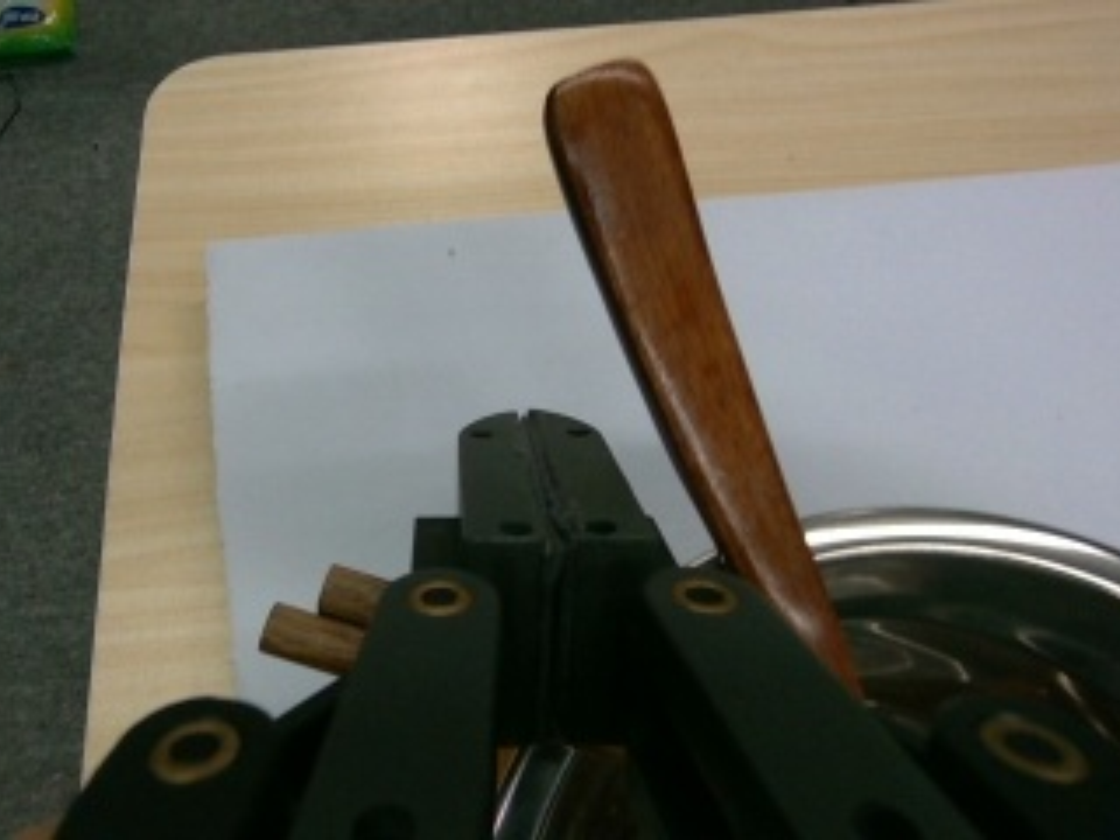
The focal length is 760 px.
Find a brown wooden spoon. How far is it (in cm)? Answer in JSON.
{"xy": [673, 330], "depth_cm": 10.1}
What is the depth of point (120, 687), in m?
0.17
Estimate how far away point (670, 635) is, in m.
0.07
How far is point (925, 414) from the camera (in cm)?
17.4
